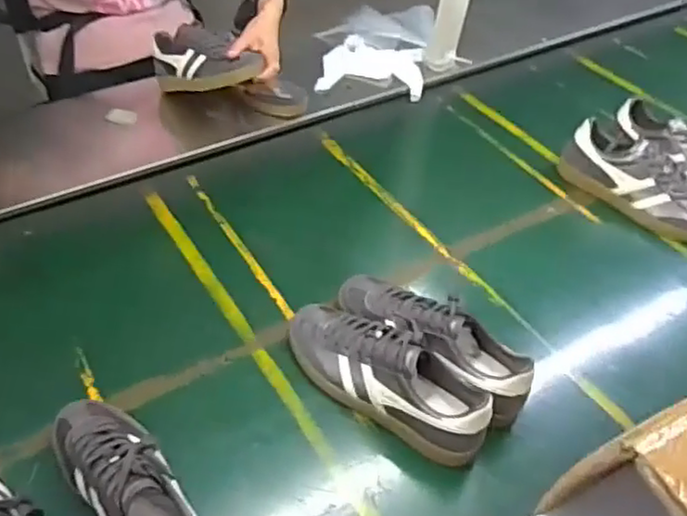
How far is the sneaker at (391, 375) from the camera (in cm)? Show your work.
Opposite edges: (292, 318), (485, 438)
True size across the view ~ 27.3 cm
Size in the image = sqrt((485 - 292)**2 + (438 - 318)**2) = 227 px
Focal length ~ 650 px
Depth = focal length * true size / size in the image = 650 * 27.3 / 227 = 78.2 cm
